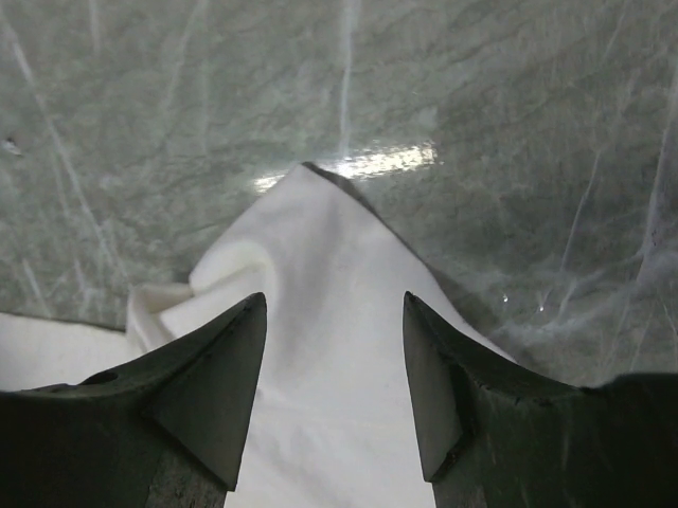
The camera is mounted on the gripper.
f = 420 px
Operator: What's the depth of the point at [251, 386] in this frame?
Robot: 12.8 centimeters
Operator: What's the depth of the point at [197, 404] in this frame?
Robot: 8.3 centimeters
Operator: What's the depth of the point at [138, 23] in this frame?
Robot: 20.5 centimeters
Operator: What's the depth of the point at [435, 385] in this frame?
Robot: 9.0 centimeters
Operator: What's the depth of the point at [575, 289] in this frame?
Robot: 15.5 centimeters
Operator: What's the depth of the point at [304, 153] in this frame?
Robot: 18.7 centimeters
